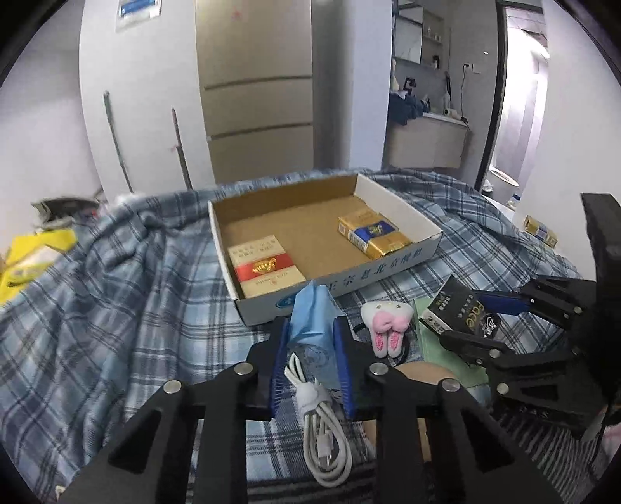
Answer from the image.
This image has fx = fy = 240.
Work out how far the point at x=310, y=310 is from the camera's viewpoint. Tell me briefly. Answer: Its depth is about 12.1 cm.
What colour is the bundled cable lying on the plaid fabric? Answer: The bundled cable is white.
Which of the spot at pixel x=314, y=264 and the spot at pixel x=302, y=140 is at the front, depth-wise? Tell me briefly. Answer: The spot at pixel x=314, y=264, I think.
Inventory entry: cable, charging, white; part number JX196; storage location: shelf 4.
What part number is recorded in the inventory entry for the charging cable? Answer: The recorded part number is JX196.
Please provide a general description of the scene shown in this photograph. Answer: The photograph shows a bed or similar surface covered with plaid fabric, on which an open cardboard box and several small items are placed. Black robotic grippers are visible in the foreground and at the right side. Behind the surface are pale walls, tall cabinet-like panels and an open doorway.
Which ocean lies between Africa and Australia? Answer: The Indian Ocean.
How far does the spot at pixel x=169, y=253 lie from the point of view of this shot? Tell me briefly. Answer: Its depth is about 25.7 cm.
Between the spot at pixel x=365, y=305 and the spot at pixel x=469, y=226, which is nearer the lens? Tell me briefly. Answer: It's the spot at pixel x=365, y=305.
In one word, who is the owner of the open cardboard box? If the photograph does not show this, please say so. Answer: The photograph does not show who owns the cardboard box, so I cannot tell.
